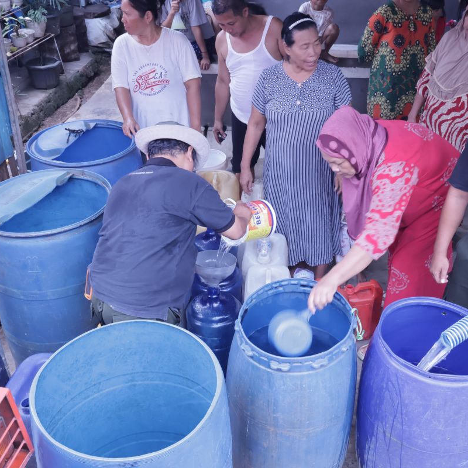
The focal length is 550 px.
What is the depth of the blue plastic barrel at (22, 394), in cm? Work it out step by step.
Edge pixels: (50, 353), (29, 436)
Real size ≈ 33.8 cm
Size in pixels = √((50 - 29)² + (436 - 353)²) = 86 px
Distance from the camera = focal length · real size / size in pixels = 550 · 33.8 / 86 = 216.2 cm
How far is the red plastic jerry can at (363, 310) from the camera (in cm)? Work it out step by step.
Edge pixels: (360, 282), (360, 341)
Real size ≈ 31.2 cm
Size in pixels = 341 - 282 = 59 px
Distance from the camera = focal length · real size / size in pixels = 550 · 31.2 / 59 = 290.8 cm
